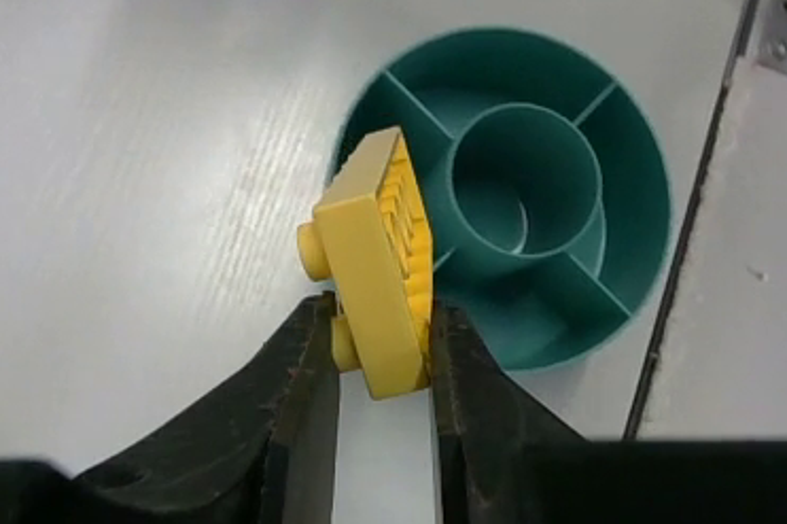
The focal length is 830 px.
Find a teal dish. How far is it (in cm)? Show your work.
Location: (539, 166)
Edge pixels: (421, 44), (626, 320)
Span in pixels = √((626 − 421)² + (320 − 44)²) = 344 px
Actual span ≈ 14.7 cm
Distance = focal length × actual span ÷ span in pixels = 830 × 14.7 ÷ 344 = 35.5 cm
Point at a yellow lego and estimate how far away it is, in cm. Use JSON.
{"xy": [365, 240], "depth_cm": 12.9}
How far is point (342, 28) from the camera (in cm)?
44.5
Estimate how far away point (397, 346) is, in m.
0.132
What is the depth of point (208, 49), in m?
0.429
